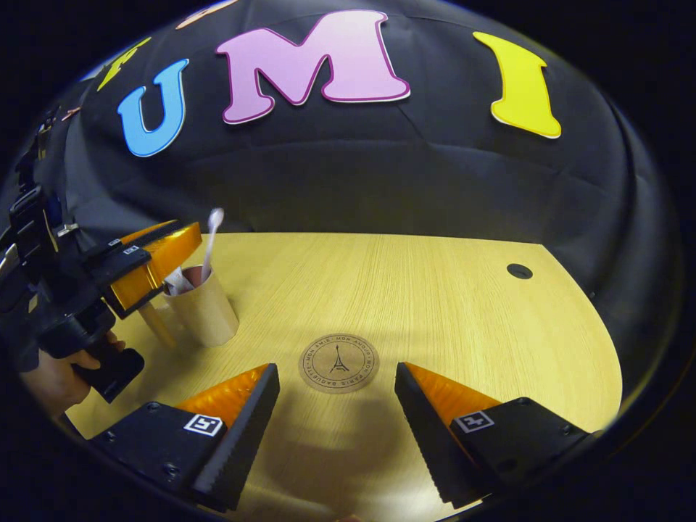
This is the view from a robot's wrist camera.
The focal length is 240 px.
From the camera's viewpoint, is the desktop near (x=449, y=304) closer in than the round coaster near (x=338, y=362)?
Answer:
nope
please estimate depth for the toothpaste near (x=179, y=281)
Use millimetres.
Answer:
about 232 mm
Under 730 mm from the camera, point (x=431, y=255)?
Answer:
yep
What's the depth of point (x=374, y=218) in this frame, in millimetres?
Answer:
about 505 mm
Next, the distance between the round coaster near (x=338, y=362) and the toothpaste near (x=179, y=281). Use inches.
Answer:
about 8.7 in
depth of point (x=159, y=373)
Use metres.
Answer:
about 0.204 m
